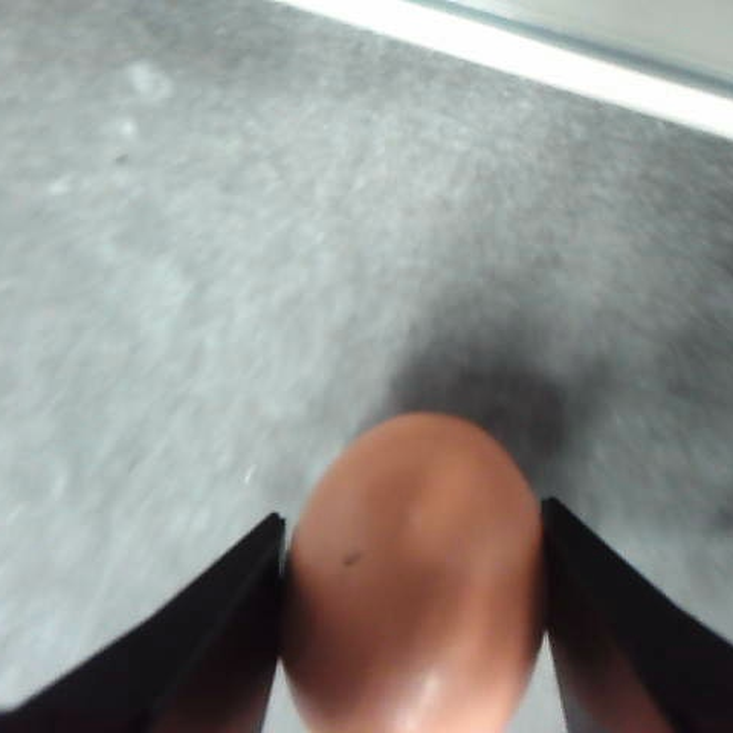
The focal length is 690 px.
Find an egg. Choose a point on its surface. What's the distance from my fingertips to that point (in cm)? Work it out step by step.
Where the fingertips would meet: at (414, 529), depth ~ 12.3 cm
Egg: at (413, 622), depth ~ 8.9 cm
Forward = object depth - fingertip depth = 8.9 - 12.3 = -3.4 cm
Right of the fingertips ~ 0.0 cm
Down from the fingertips ~ 0.4 cm
Total distance = sqrt(forward**2 + right**2 + down**2) = sqrt((-3.4)**2 + 0.0**2 + 0.4**2) = 3.4 cm
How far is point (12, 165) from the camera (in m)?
0.154
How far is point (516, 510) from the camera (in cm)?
10.0
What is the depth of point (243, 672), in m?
0.092
